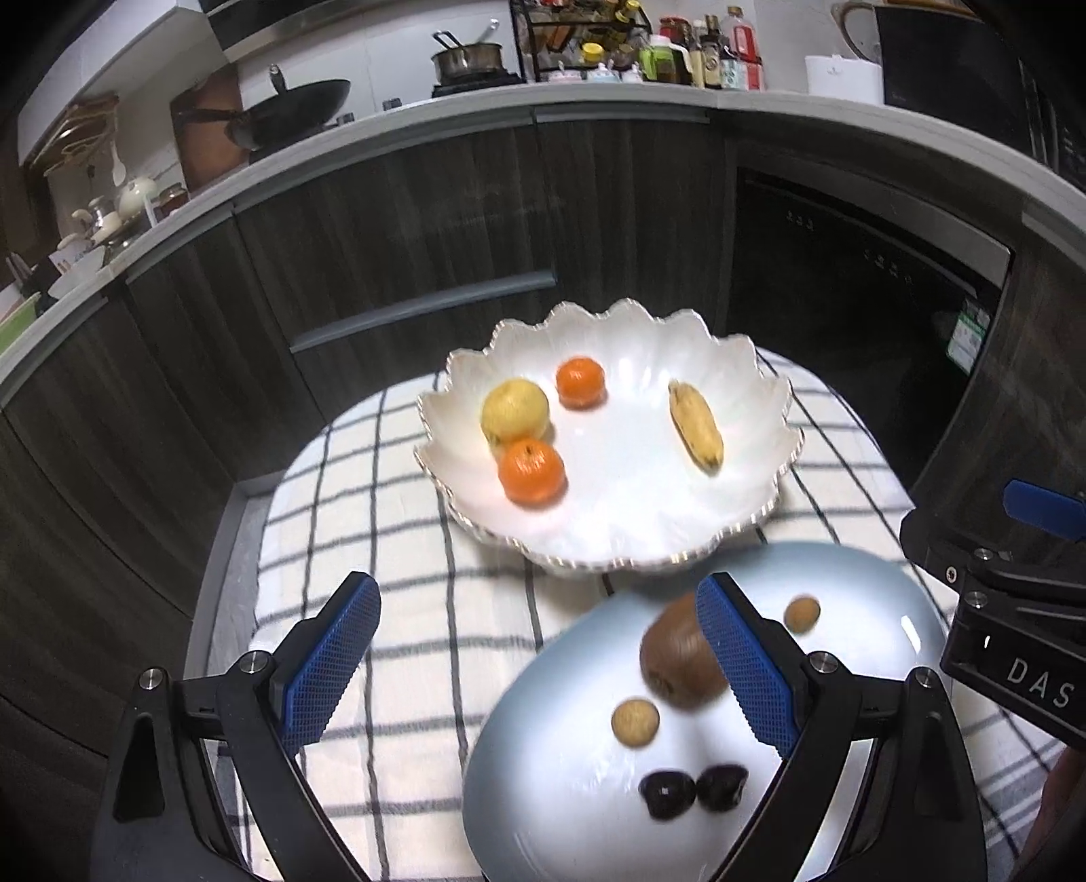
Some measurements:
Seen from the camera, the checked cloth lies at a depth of 25.9 centimetres.
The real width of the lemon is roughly 5.4 centimetres.
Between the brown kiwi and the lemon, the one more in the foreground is the brown kiwi.
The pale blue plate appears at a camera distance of 20.3 centimetres.
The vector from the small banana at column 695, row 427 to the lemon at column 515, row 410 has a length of 14.2 centimetres.
